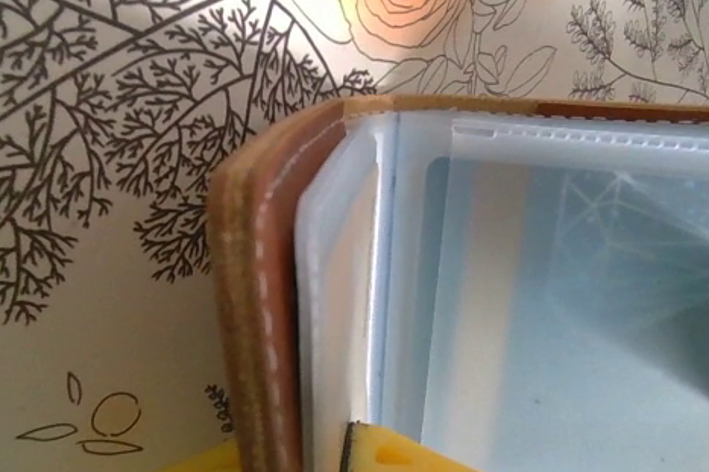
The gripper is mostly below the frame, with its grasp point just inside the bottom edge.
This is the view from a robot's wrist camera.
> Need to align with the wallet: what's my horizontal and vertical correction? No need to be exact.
4 centimetres right and 2 centimetres up in the gripper's frame.
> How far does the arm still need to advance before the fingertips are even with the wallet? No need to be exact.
2 centimetres more.
